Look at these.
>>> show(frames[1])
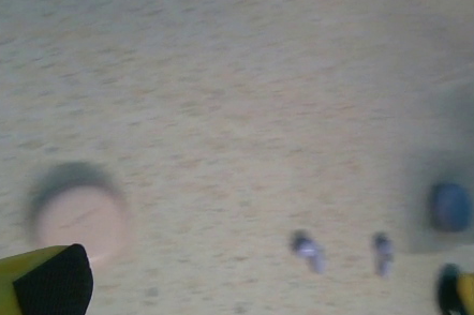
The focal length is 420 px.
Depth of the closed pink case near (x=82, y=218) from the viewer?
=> approximately 22.7 centimeters
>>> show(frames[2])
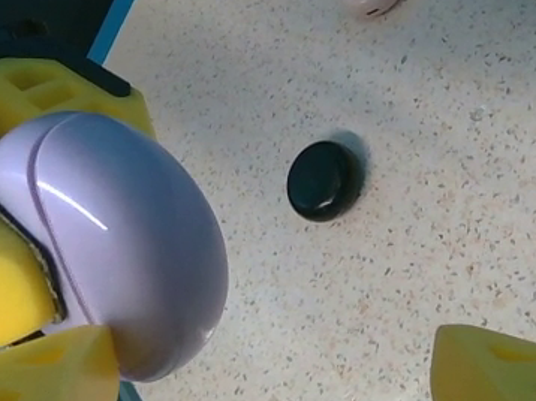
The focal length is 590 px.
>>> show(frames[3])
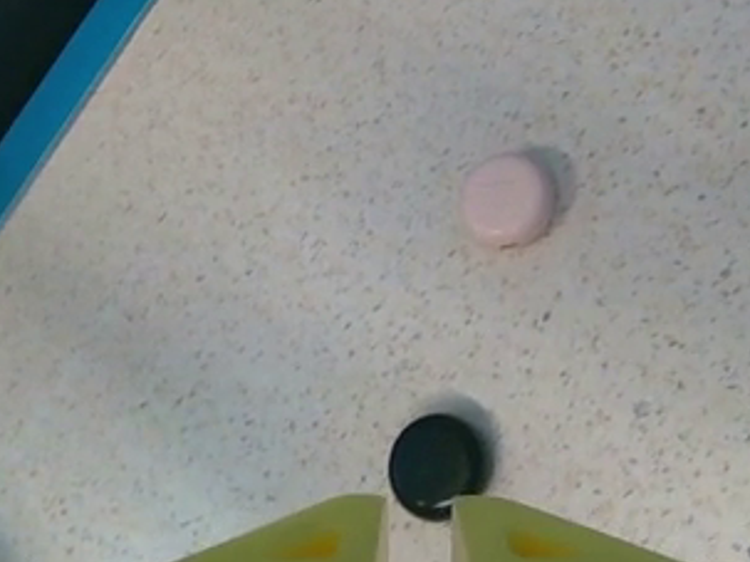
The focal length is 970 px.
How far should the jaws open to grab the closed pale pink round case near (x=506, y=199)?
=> approximately 4.7 centimeters
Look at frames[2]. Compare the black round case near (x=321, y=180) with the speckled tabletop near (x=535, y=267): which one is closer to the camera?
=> the speckled tabletop
